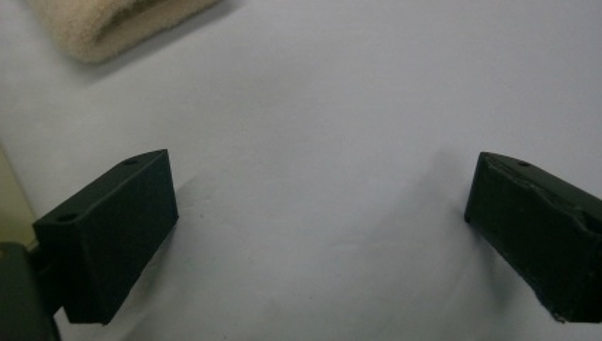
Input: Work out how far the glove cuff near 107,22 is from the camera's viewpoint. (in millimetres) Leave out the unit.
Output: 111
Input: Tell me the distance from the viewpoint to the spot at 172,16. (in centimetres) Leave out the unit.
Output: 12.6
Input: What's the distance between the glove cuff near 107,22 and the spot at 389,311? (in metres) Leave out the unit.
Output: 0.137
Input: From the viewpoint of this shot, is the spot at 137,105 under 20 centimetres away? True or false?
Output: true
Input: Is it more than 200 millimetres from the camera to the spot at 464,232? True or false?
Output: false
